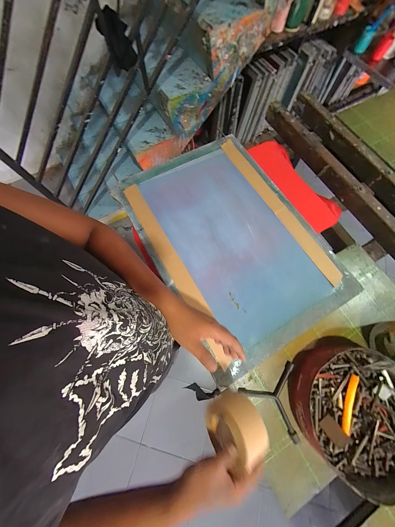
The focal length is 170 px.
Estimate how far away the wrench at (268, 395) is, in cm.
42.3
